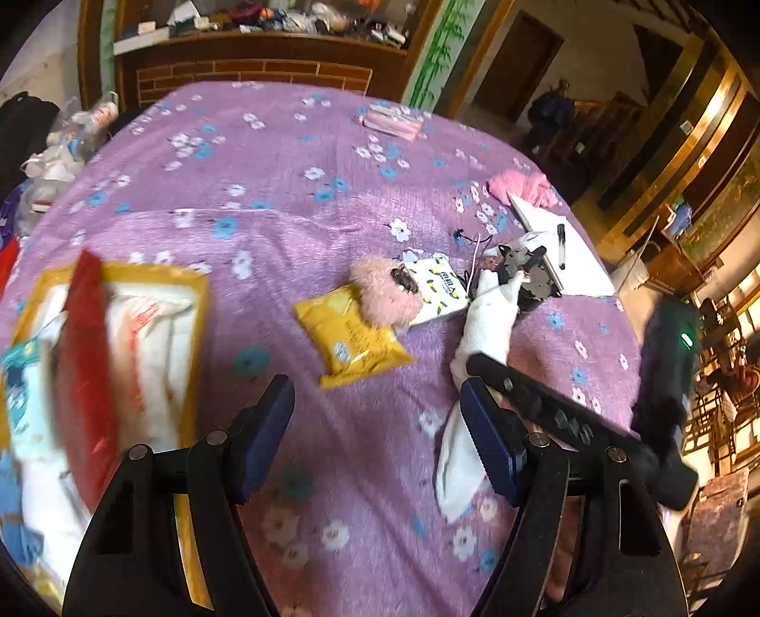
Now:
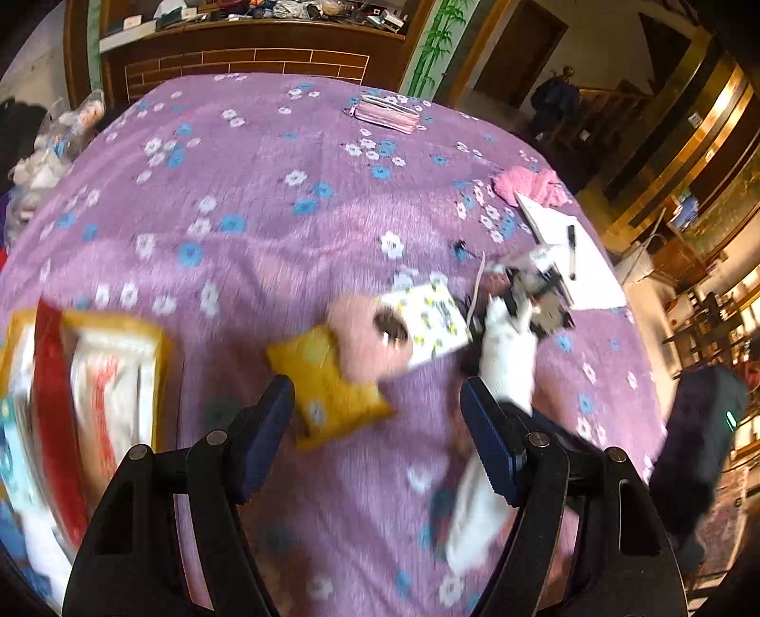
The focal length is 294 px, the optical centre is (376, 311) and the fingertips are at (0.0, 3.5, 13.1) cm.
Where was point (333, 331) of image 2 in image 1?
[356, 284]
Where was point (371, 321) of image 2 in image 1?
[389, 273]
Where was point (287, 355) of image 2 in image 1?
[313, 307]
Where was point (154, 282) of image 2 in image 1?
[188, 251]
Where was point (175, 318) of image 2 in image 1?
[209, 281]
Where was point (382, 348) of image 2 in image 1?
[399, 295]
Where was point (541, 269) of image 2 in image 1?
[530, 249]
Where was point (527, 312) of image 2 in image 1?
[517, 281]
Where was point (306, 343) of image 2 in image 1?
[331, 298]
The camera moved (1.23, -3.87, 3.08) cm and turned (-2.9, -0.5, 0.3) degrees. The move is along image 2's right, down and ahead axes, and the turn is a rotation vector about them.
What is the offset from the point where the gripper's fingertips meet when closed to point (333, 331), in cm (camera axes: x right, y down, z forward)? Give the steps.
In image 1: (356, 284)
Lens distortion: small
Without the rotation = (356, 284) rotated by (2.9, 0.5, -0.3) degrees = (358, 269)
Parallax in y = 269 - 331 = -62 px
Pixels from centre = 269 - 311 = -42 px
Depth = (focal length · move down - pixels from centre · move ahead) / parallax = (294 · (-3.87) - (-42) · 3.08) / (-62) = (-1137.78 - (-129.36)) / (-62) = -1008.42 / (-62) = 16.3 cm
Right of the camera = (x - centre x) · depth / focal length = (333 - 376) · 16.3 / 294 = -2.4 cm
Down from the camera = (y - centre y) · depth / focal length = (331 - 311) · 16.3 / 294 = 1.1 cm
From the fingertips = (right, down, depth) - fingertips = (-2.4, 1.1, 16.3) - (0.0, 3.5, 13.1) = (-2.4, -2.4, 3.2) cm
Between the fingers? no
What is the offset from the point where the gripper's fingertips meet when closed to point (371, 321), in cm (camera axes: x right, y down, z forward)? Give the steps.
In image 1: (389, 273)
Lens distortion: small
Without the rotation = (389, 273) rotated by (2.9, 0.5, -0.3) degrees = (391, 258)
Parallax in y = 258 - 321 = -63 px
Pixels from centre = 258 - 311 = -53 px
Depth = (focal length · move down - pixels from centre · move ahead) / parallax = (294 · (-3.87) - (-53) · 3.08) / (-63) = (-1137.78 - (-163.24)) / (-63) = -974.54 / (-63) = 15.5 cm
Right of the camera = (x - centre x) · depth / focal length = (371 - 376) · 15.5 / 294 = -0.3 cm
Down from the camera = (y - centre y) · depth / focal length = (321 - 311) · 15.5 / 294 = 0.5 cm
From the fingertips = (right, down, depth) - fingertips = (-0.3, 0.5, 15.5) - (0.0, 3.5, 13.1) = (-0.3, -3.0, 2.4) cm
Between the fingers? no
